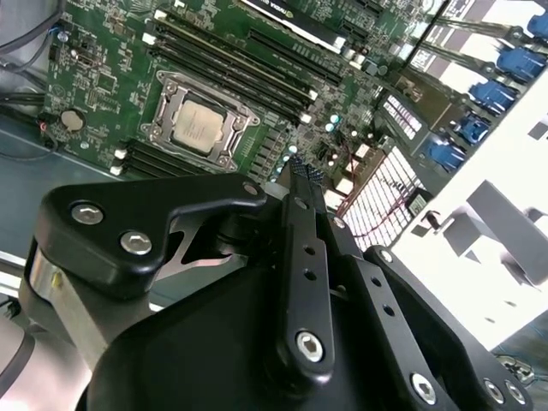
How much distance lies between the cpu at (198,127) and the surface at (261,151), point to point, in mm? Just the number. 65
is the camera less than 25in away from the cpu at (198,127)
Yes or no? yes
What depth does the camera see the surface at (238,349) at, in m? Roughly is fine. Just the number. 0.06
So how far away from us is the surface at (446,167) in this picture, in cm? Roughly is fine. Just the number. 21
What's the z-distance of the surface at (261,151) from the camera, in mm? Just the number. 337
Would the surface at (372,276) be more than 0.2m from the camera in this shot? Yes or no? no
